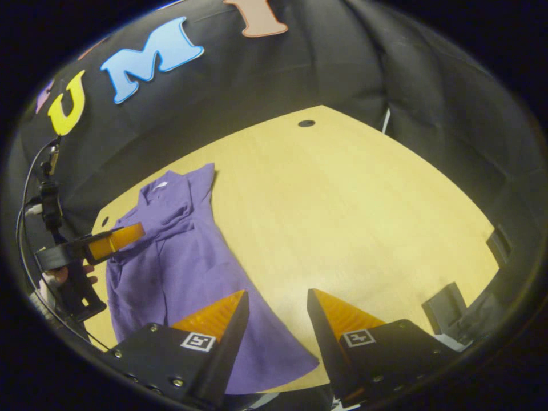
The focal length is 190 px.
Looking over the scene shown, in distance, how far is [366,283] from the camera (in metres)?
0.19

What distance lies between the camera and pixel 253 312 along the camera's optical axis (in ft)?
0.61

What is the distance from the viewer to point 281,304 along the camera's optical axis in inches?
7.84

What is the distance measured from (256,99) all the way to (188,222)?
49.0cm

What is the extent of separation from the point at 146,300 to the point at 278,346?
0.831 ft

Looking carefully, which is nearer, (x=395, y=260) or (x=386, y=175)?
(x=395, y=260)

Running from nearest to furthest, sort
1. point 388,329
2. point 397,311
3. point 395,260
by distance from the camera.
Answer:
1. point 388,329
2. point 397,311
3. point 395,260

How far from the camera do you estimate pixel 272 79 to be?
465 mm

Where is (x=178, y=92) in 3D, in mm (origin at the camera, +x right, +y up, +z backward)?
(-296, 401, -405)

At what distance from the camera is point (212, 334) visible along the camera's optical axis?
7.1 cm

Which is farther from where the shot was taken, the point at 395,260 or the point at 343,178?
the point at 343,178

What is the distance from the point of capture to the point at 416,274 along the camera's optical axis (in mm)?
166

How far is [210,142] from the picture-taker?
588mm

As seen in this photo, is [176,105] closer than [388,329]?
No

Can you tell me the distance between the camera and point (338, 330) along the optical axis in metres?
0.07

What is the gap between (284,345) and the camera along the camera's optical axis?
0.491 feet

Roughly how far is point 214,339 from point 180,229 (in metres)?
0.29

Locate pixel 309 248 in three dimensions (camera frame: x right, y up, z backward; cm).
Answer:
(5.0, -6.8, -24.4)

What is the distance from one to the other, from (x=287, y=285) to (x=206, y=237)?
0.16 meters

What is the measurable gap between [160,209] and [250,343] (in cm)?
36.6

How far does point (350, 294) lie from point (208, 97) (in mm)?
651

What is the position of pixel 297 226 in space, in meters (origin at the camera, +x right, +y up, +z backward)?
(0.035, -0.037, -0.274)

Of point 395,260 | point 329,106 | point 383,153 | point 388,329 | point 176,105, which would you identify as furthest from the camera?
point 329,106
